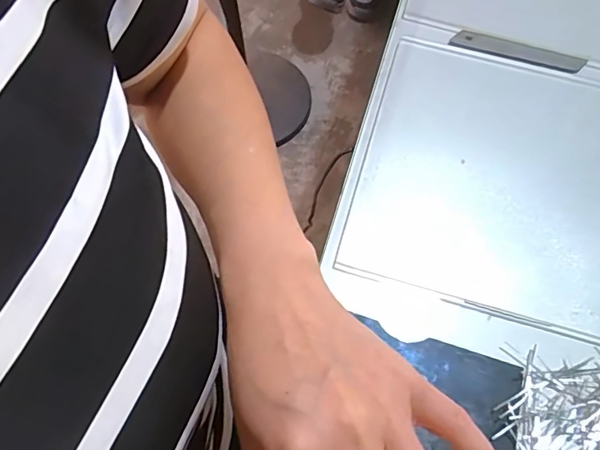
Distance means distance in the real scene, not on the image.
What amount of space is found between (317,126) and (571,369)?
3.589 feet

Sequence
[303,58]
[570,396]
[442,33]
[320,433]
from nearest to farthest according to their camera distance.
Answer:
[320,433], [570,396], [442,33], [303,58]

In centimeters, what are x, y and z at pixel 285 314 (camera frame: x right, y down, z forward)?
(-0.7, 4.2, 22.7)

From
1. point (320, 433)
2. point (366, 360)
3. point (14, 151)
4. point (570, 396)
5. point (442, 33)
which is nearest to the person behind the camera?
point (14, 151)

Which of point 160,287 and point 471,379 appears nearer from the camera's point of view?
point 160,287

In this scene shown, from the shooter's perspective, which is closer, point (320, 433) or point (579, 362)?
point (320, 433)

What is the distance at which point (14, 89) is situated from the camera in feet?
0.540

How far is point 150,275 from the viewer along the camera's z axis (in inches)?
7.69

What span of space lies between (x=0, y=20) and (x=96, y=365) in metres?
0.124

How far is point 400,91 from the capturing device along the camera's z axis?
43.1 centimetres

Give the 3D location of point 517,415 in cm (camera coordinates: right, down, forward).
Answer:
(11.2, 9.8, 24.6)

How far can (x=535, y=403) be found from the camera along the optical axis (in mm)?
250

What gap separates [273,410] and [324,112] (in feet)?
3.859

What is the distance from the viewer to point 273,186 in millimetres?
278

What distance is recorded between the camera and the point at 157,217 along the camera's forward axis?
212mm

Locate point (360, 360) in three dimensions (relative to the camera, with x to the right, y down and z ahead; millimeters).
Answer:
(27, 60, 213)

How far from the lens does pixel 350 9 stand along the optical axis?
1430 mm

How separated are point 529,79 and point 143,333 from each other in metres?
0.335

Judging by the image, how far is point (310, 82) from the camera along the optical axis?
137.1 centimetres

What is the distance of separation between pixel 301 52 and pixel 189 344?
4.134 ft

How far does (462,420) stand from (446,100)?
0.294 meters

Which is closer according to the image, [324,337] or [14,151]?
[14,151]

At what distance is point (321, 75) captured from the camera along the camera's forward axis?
136.9 cm
